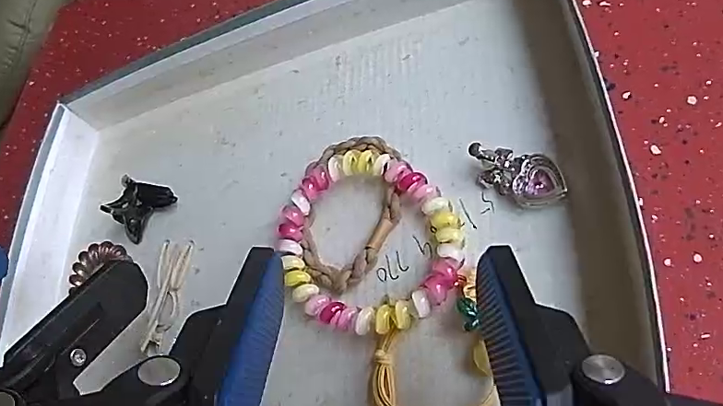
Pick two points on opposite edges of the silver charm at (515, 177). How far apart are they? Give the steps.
True size ~ 3.0 cm
Edge pixels: (481, 172), (566, 186)
Size in pixels = sqrt((566 - 481)**2 + (186 - 172)**2) = 86 px
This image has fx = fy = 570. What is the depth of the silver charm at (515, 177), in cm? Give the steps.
Depth = focal length * true size / size in pixels = 570 * 3.0 / 86 = 19.9 cm
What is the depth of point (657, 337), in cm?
11.6
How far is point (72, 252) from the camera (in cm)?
28.2
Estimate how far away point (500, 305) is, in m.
0.099
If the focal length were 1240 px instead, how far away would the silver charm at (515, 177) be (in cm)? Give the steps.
Depth = focal length * true size / size in pixels = 1240 * 3.0 / 86 = 43.3 cm
